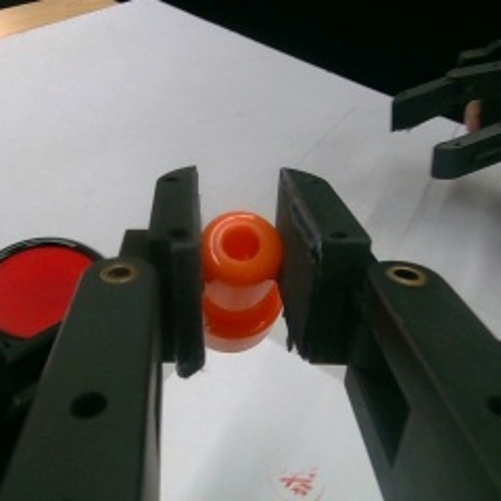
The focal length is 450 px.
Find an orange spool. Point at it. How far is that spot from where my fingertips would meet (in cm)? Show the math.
Where the fingertips would meet: at (226, 231), depth ≈ 10.8 cm
Orange spool: at (241, 255), depth ≈ 10.4 cm
Ahead = object depth − fingertip depth = 10.4 − 10.8 = -0.4 cm
Right of the fingertips ≈ 0.3 cm
Down from the fingertips ≈ 0.6 cm
Distance = √(ahead² + right² + down²) = √((-0.4)² + 0.3² + 0.6²) = 0.8 cm
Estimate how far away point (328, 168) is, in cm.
35.2
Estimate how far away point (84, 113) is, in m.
0.35
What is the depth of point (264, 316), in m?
0.11
